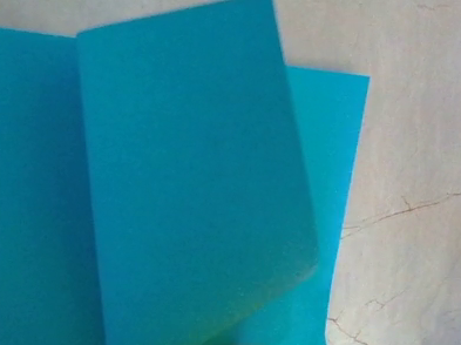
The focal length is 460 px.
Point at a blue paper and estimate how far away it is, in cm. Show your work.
Position in the image: (204, 225)
Opposite edges: (183, 11), (215, 333)
Apparent span = √((215 - 183)² + (333 - 11)²) = 324 px
True span ≈ 5.0 cm
Depth = focal length × true span / apparent span = 460 × 5.0 / 324 = 7.1 cm
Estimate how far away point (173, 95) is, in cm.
6.0
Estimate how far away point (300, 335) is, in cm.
10.4
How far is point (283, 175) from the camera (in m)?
0.077
